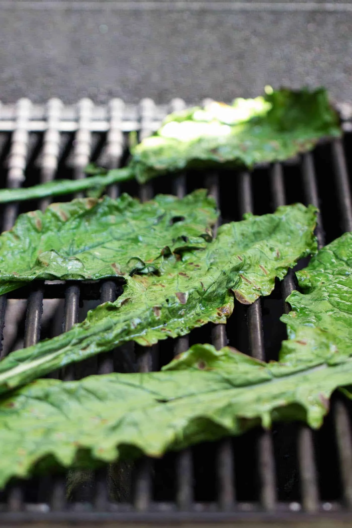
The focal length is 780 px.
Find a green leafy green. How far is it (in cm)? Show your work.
Position in the image: (238, 132)
Edges: (133, 156), (334, 112)
Span in the image = sqrt((334 - 133)^2 + (156 - 112)^2) = 206 px
Actual span ≈ 13.7 cm
Distance = focal length * actual span / span in the image = 780 * 13.7 / 206 = 51.9 cm
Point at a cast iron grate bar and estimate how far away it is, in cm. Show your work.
Position in the image: (304, 432)
Edges: (275, 163), (312, 511)
Span in the image = sqrt((312 - 275)^2 + (511 - 163)^2) = 350 px
Actual span ≈ 16.4 cm
Distance = focal length * actual span / span in the image = 780 * 16.4 / 350 = 36.5 cm
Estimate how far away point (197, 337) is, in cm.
45.3
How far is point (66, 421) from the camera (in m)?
0.36
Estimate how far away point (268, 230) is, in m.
0.45
